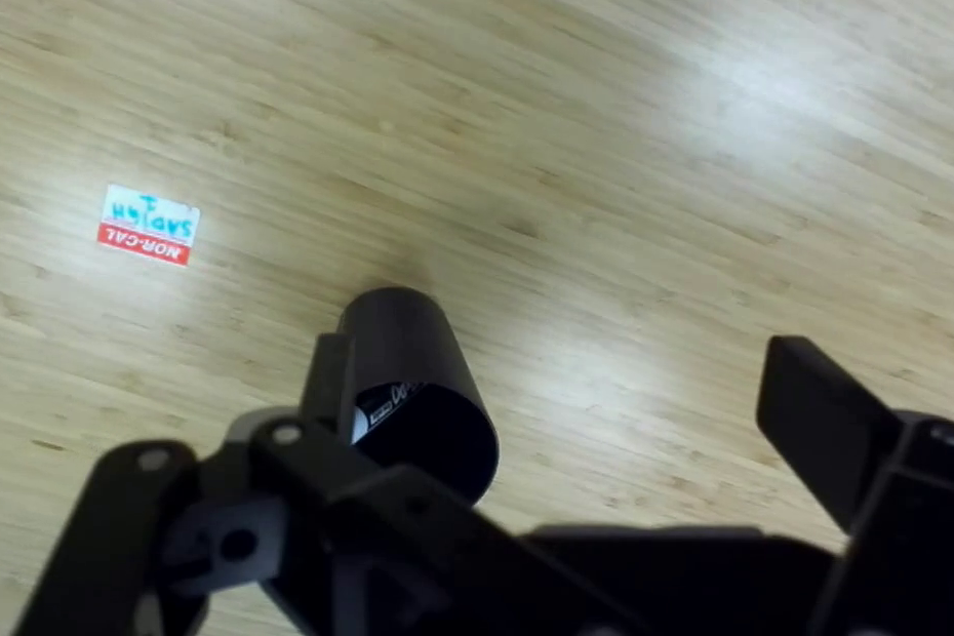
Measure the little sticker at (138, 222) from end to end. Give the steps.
Actual size: about 5.0 cm
Endpoints: (103, 213), (193, 237)
Size in the image = sqrt((193 - 103)^2 + (237 - 213)^2) = 93 px
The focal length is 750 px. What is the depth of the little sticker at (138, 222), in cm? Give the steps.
Depth = focal length * actual size / size in the image = 750 * 5.0 / 93 = 40.3 cm
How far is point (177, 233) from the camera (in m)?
0.425
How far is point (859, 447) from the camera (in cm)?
12.5
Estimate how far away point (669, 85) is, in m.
0.411
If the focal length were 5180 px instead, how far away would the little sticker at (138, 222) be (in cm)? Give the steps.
Depth = focal length * actual size / size in the image = 5180 * 5.0 / 93 = 278.5 cm
